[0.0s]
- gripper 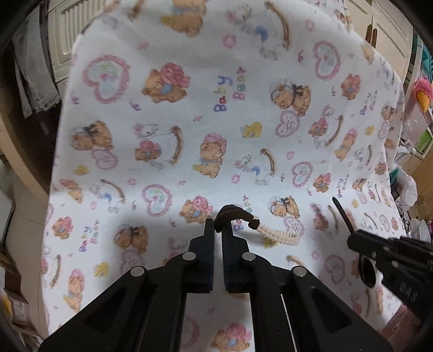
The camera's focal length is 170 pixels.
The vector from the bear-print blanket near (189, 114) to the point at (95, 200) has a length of 147 mm.
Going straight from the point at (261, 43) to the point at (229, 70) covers 32 mm.
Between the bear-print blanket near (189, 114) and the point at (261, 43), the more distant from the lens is the bear-print blanket near (189, 114).
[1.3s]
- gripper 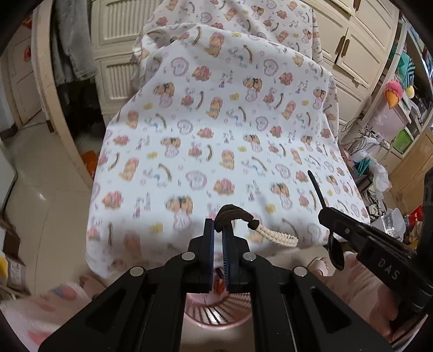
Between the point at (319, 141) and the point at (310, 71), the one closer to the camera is the point at (310, 71).
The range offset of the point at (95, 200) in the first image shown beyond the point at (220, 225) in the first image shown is 41 mm.
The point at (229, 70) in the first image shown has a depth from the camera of 98 mm.
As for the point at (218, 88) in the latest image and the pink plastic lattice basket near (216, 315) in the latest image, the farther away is the pink plastic lattice basket near (216, 315) in the latest image.
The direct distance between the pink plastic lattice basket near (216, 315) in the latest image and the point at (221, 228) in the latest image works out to 425 mm.
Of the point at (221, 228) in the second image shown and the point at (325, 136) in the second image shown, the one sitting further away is the point at (325, 136) in the second image shown.
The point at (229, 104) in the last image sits 310 mm from the camera.
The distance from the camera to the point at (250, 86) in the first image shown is 109 mm.
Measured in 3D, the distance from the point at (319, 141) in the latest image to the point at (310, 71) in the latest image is 209 mm.
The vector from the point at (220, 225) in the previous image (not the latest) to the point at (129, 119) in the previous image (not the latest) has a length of 104 mm.
